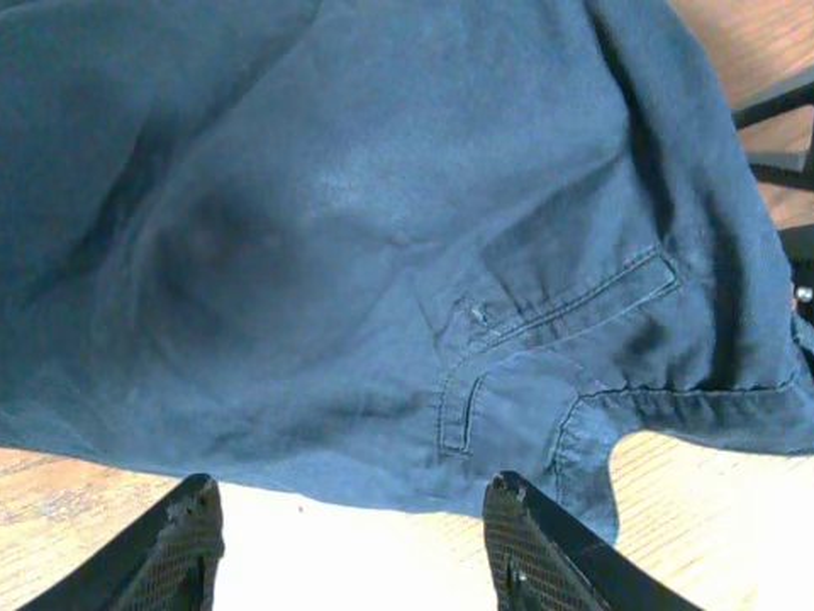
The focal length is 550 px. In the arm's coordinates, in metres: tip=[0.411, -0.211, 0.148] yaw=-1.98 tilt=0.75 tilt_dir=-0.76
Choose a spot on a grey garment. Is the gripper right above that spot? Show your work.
Grey garment: at (338, 252)
Going straight down, the gripper lands at: (246, 465)
Offset right in the image ≈ 0.033 m
Offset up in the image ≈ 0.090 m
Image right, in the arm's axes = (cos(yaw), sin(yaw)) = (cos(-1.98), sin(-1.98)) = (-0.398, -0.917)
Image up, in the arm's axes = (-sin(yaw), cos(yaw)) = (0.917, -0.398)
Move = offset right * image right + offset up * image up = 0.033 * (-0.398, -0.917) + 0.090 * (0.917, -0.398) = (0.069, -0.066) m
New position = tip + move = (0.411, -0.211) + (0.069, -0.066) = (0.480, -0.277) m
Length of the move = sqrt(0.069^2 + (-0.066)^2) = 0.095 m
Lined up (within 0.02 m)? 0.095 >= 0.02, so no
